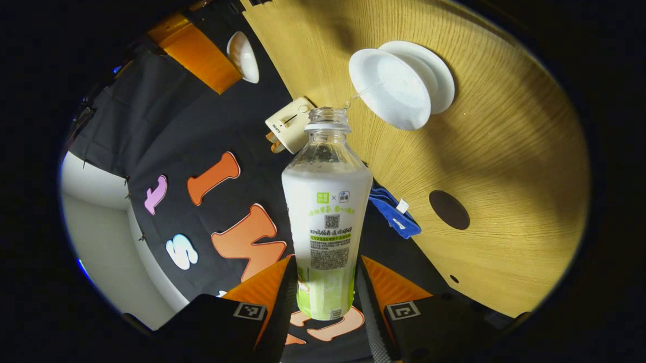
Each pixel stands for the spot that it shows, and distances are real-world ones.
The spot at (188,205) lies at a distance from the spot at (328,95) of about 775 mm.
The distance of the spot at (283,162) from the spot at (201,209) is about 438 mm.
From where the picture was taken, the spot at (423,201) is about 377 mm away.
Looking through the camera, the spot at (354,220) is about 98 mm away.
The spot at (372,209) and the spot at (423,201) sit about 257 mm from each other.
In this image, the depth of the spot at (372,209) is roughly 618 mm.
